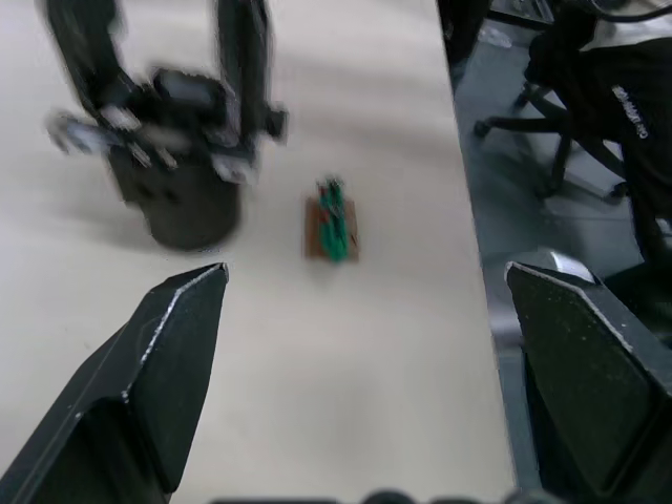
How far into the scene is the green block located at (333, 223), counting from the camera (cm)? Format: JSON
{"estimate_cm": 20.8}
How far into the scene is the spot at (95, 114), counting from the camera (cm)? Format: JSON
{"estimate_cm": 15.1}
How far into the scene is the spot at (636, 55), counting from the camera (cm)? Format: JSON
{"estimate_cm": 92.8}
How far into the scene is the spot at (463, 37), counting from the camera (cm)? Format: JSON
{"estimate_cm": 71.7}
How far into the scene is the spot at (256, 149), counting from the camera (cm)? Format: JSON
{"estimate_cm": 16.1}
How far into the scene is the spot at (107, 243), counting from the camera (cm)? Format: JSON
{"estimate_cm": 19.7}
